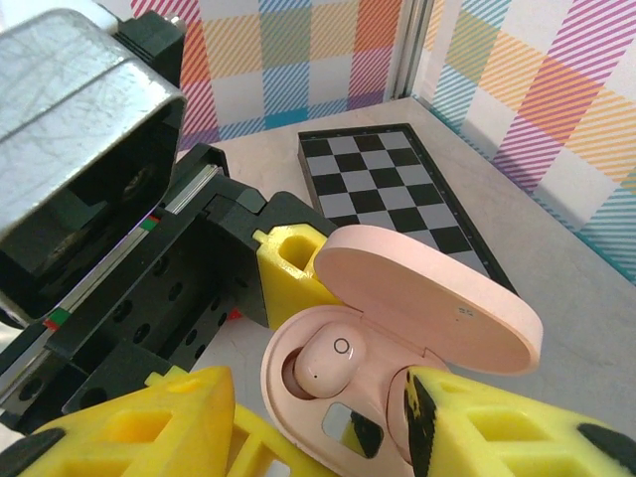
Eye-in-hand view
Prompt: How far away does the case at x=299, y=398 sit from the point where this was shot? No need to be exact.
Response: Looks like 4 inches.

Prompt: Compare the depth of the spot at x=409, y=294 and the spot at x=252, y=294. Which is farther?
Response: The spot at x=252, y=294 sits farther back.

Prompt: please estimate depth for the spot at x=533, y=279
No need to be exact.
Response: 19 inches, roughly.

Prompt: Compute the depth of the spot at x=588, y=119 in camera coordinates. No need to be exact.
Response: Close to 20 inches.

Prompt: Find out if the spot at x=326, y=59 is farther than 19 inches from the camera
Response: Yep

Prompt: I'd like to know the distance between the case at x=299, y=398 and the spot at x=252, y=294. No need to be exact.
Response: Roughly 2 inches.

